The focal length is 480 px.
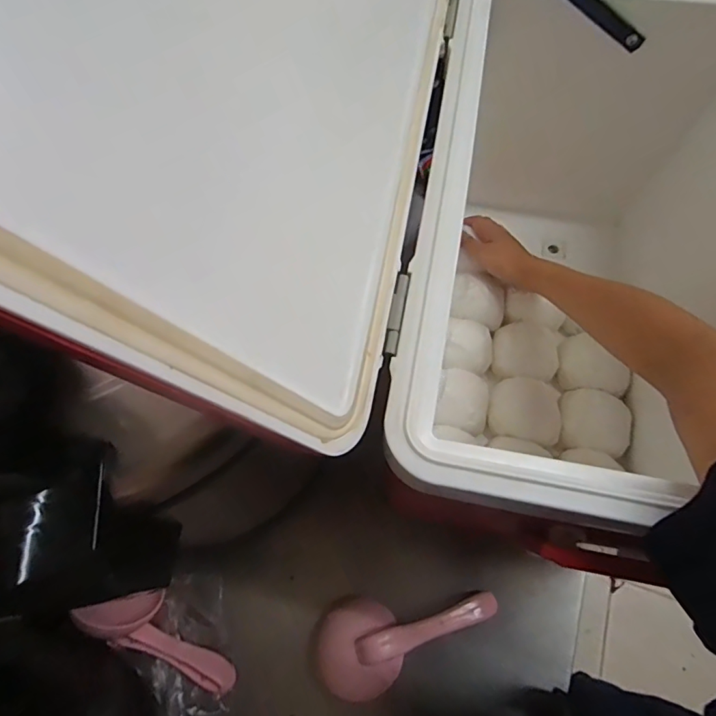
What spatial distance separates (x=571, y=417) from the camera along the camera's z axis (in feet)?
1.85

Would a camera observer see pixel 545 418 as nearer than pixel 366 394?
No

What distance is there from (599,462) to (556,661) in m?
0.22

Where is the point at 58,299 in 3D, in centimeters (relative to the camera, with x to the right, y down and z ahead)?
(-9.2, -1.8, 14.4)

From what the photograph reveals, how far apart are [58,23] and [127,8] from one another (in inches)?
2.29

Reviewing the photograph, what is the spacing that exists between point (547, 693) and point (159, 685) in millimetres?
414

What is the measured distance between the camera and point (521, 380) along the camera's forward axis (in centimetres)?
56.1

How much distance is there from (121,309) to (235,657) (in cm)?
50.0

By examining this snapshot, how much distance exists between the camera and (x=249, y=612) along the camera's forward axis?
0.53m

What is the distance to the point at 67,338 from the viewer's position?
0.15 meters

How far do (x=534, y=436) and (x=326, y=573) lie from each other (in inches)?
11.76

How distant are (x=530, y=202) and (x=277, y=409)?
575mm

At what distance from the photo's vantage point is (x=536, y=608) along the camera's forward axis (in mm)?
550

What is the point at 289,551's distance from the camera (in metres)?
0.58

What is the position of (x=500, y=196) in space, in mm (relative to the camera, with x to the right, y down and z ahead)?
(202, -229, 680)

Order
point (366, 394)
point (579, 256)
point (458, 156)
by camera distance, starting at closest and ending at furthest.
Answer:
point (366, 394)
point (458, 156)
point (579, 256)

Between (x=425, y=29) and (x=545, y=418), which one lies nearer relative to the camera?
(x=425, y=29)

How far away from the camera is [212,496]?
559mm

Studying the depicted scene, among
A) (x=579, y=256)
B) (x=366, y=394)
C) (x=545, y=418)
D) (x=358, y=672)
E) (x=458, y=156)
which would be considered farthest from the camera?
(x=579, y=256)

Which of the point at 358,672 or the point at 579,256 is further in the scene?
the point at 579,256

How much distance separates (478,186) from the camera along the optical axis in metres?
0.69

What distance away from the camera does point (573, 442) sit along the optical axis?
1.831 ft

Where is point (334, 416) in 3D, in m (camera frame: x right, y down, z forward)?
(-0.012, 0.031, 0.252)
